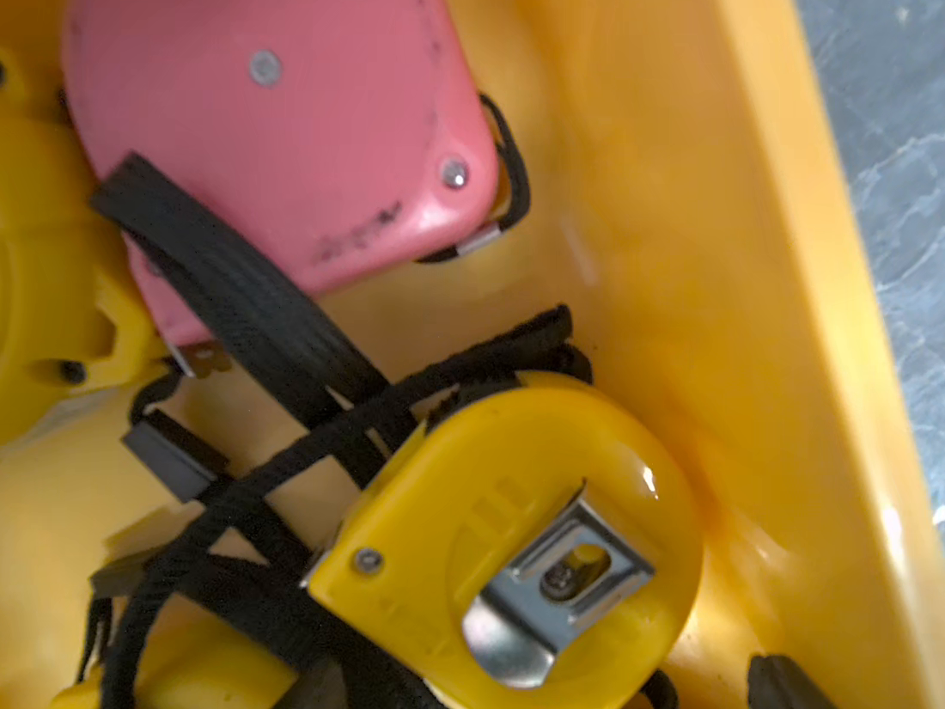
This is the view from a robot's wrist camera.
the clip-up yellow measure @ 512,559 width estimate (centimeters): 5
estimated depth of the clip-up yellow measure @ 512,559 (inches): 3
